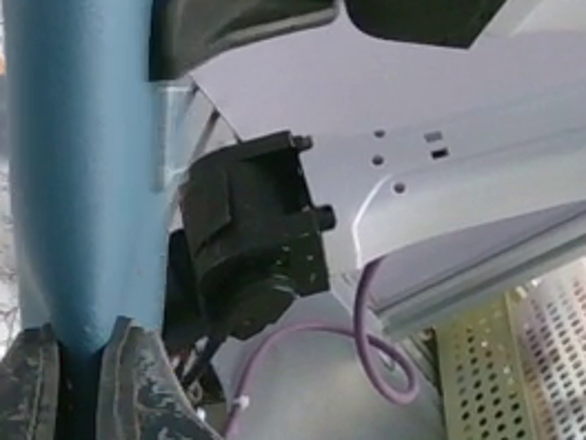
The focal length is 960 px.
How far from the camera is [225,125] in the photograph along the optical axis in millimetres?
842

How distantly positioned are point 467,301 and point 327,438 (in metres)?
0.23

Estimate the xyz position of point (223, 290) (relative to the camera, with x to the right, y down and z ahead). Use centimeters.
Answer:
(-3.8, 3.6, 49.7)

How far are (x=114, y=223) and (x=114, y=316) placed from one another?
0.01 meters

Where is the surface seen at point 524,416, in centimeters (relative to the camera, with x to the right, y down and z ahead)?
(18.7, 16.5, 84.9)

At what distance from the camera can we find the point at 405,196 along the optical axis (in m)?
0.48

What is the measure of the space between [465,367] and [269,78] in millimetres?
338

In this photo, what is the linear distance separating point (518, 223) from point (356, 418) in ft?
0.72

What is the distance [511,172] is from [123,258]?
371mm

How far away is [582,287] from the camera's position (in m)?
0.91

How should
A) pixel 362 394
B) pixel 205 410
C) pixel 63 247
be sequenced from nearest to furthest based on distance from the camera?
1. pixel 63 247
2. pixel 205 410
3. pixel 362 394

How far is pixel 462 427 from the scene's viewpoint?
2.937ft

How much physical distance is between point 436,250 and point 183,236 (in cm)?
40.5

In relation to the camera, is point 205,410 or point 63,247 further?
point 205,410

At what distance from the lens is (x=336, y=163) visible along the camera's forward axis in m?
0.50

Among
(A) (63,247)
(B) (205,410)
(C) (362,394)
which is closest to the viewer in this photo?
(A) (63,247)

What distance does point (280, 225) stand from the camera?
481mm

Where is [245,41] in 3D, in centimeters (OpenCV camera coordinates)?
(-1.0, -3.6, 19.6)

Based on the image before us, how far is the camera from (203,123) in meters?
0.81

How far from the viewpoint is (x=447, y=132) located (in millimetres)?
499

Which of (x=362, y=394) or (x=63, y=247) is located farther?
(x=362, y=394)

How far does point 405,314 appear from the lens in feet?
2.99
